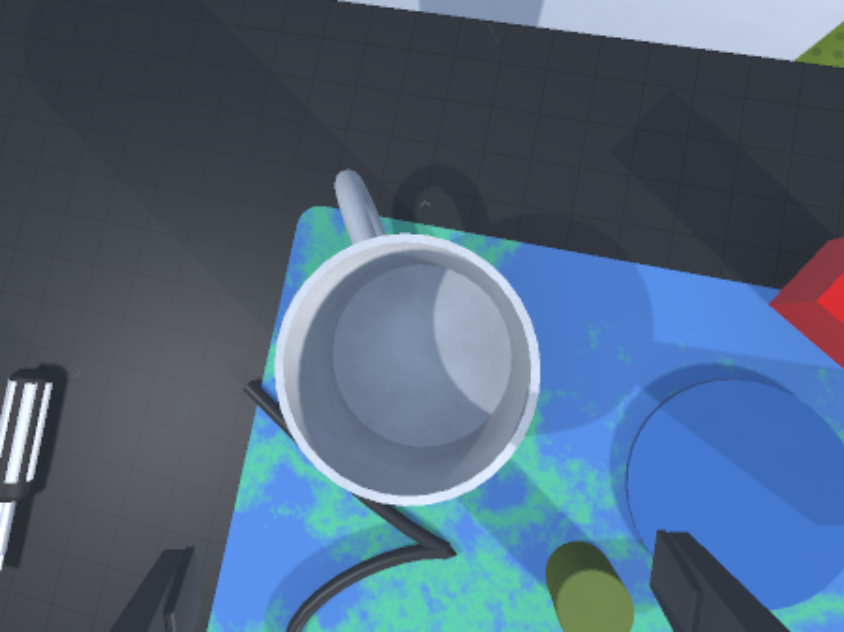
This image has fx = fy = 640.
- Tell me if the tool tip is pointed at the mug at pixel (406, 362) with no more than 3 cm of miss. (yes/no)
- no
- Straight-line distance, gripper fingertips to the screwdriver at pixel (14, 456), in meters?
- 0.263 m
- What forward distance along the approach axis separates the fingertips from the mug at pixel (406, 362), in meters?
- 0.174 m
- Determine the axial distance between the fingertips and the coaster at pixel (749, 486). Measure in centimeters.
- 13.0 cm
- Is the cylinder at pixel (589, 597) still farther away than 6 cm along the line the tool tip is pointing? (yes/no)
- yes
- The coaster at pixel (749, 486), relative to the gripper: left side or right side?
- right
